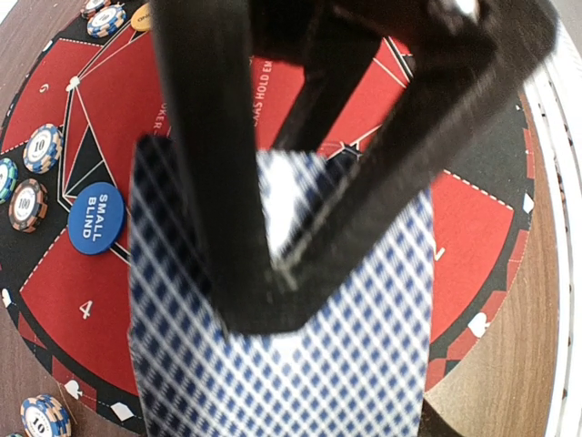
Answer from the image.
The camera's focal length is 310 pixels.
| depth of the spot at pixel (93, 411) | 14.5 centimeters |
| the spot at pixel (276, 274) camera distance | 5.1 centimeters |
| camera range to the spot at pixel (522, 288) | 16.5 centimeters |
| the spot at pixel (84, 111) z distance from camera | 19.3 centimeters |
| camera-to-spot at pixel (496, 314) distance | 16.1 centimeters |
